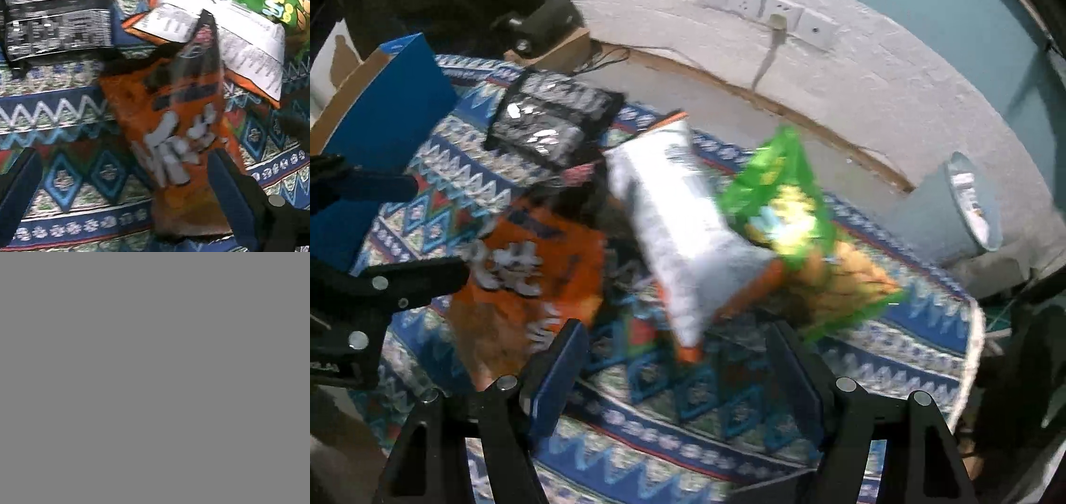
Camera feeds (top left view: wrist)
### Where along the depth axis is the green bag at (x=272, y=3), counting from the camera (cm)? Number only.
18.3

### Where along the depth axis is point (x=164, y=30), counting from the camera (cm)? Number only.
18.1

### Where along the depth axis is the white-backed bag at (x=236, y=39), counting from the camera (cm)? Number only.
17.3

